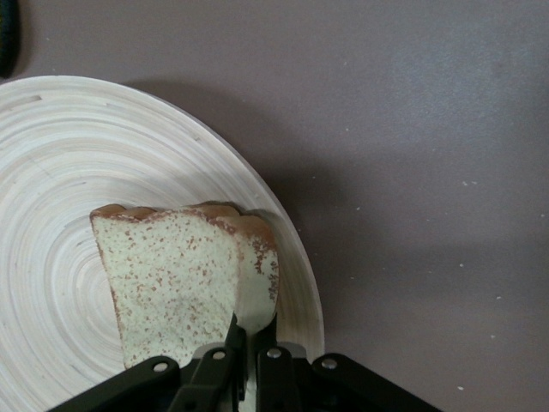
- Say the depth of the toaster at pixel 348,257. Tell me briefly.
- I don't see any toaster in this image.
- distance from camera to the slice at pixel 171,293? Tell me briefly.
- 18.6 centimetres or so.
